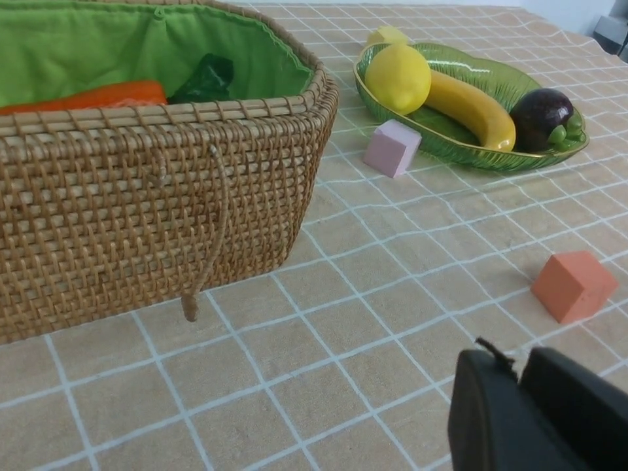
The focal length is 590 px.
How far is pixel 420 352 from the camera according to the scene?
384 millimetres

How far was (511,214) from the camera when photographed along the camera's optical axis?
0.56 metres

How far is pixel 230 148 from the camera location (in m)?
0.31

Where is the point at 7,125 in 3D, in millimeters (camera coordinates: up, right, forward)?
(47, -131, 249)

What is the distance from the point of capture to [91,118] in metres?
0.27

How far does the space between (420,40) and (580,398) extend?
87.8 cm

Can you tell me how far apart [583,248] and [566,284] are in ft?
0.41

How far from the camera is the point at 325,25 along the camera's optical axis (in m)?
0.86

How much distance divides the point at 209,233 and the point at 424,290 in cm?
17.5

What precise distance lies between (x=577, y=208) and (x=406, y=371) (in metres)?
0.32

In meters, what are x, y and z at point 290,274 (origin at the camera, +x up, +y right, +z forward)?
(-0.027, -0.017, 0.414)

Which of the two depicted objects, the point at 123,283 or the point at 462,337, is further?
the point at 462,337

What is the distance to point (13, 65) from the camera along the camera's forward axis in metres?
0.37

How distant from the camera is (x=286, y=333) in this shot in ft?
1.21

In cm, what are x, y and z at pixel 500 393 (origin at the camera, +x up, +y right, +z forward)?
(-2.6, 3.0, 9.8)

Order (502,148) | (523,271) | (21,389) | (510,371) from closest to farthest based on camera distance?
(510,371) → (21,389) → (523,271) → (502,148)

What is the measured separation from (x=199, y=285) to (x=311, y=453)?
122 mm

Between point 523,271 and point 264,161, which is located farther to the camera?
point 523,271

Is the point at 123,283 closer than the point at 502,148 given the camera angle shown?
Yes

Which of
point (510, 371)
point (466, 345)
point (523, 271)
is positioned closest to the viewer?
point (510, 371)

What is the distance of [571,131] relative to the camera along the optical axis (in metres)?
0.61

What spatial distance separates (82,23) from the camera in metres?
0.38

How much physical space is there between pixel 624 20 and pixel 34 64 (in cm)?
133.6
